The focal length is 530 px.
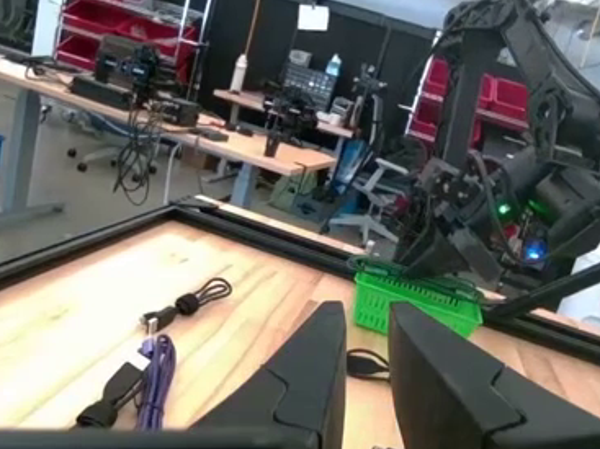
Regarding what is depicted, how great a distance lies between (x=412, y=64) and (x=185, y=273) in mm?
4356

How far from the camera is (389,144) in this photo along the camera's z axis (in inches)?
161.45

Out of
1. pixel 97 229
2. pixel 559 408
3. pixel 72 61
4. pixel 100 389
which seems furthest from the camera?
pixel 72 61

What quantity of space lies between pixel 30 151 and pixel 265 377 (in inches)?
117.63

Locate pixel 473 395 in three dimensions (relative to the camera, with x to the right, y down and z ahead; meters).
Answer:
(0.022, 0.022, 0.065)

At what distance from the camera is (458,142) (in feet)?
2.342

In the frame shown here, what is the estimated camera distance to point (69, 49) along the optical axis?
15.669ft

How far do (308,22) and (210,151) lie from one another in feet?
10.400

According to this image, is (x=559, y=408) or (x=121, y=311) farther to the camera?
(x=121, y=311)

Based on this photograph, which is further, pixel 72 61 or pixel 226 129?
pixel 72 61

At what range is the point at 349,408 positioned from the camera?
0.453 meters

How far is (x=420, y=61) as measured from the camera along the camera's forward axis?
4.576 meters

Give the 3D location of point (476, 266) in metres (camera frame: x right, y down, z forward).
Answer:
(0.180, 0.044, 0.532)

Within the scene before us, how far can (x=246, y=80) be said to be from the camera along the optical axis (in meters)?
4.779

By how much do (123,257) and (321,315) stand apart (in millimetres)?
578

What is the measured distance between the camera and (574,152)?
1.716ft

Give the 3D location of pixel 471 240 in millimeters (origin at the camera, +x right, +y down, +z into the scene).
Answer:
(175, 17, 532)

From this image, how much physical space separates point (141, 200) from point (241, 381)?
3097mm

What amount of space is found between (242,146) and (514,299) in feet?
5.011

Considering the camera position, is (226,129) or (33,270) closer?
(33,270)

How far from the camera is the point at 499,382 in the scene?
69 mm

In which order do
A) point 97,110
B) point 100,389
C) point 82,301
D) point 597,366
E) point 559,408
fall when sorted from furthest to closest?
point 97,110, point 597,366, point 82,301, point 100,389, point 559,408

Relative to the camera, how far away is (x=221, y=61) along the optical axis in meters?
4.838
